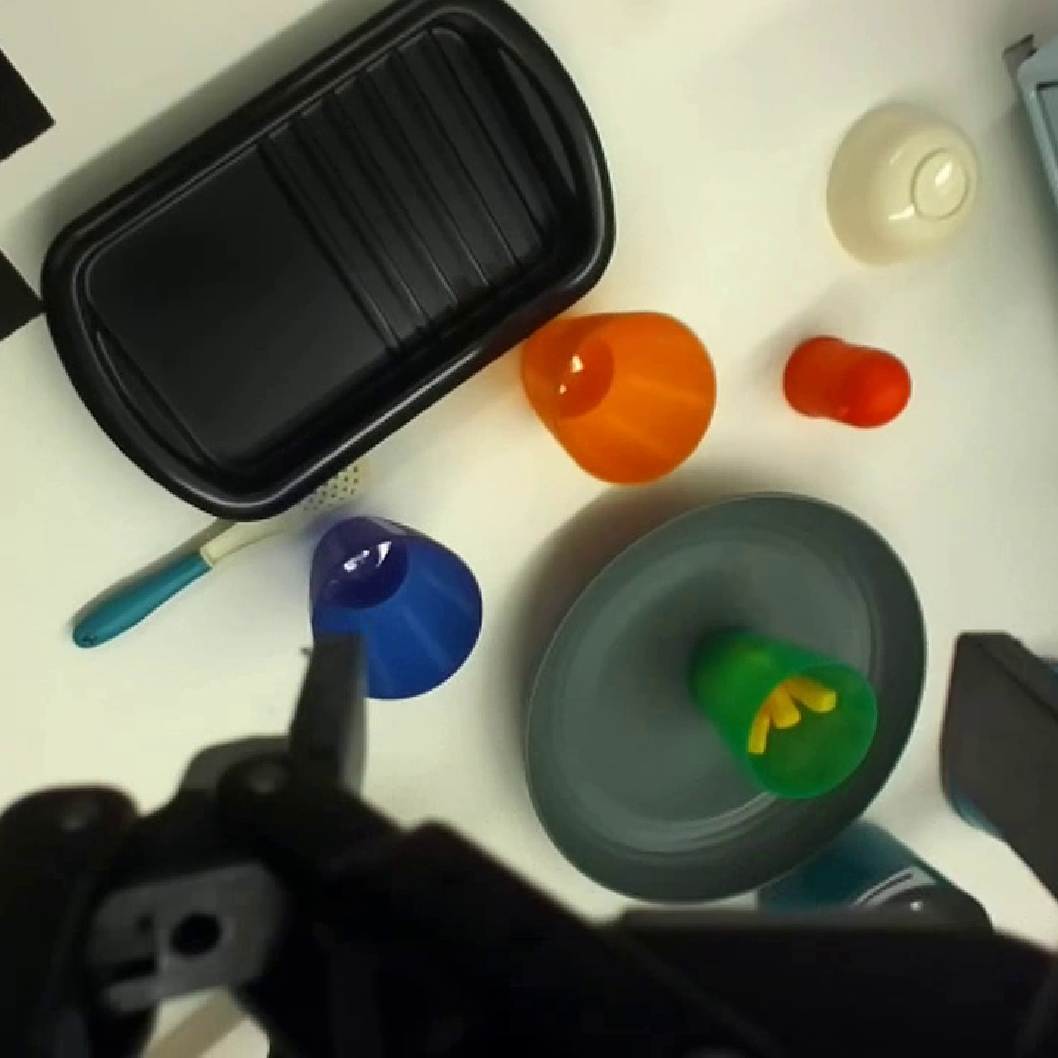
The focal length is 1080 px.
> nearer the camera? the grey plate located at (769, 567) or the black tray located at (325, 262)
black tray
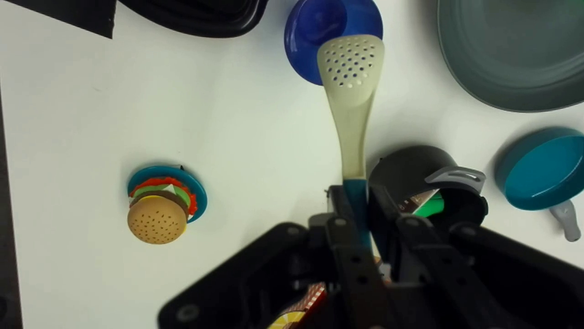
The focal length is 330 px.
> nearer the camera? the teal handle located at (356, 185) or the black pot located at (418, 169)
teal handle
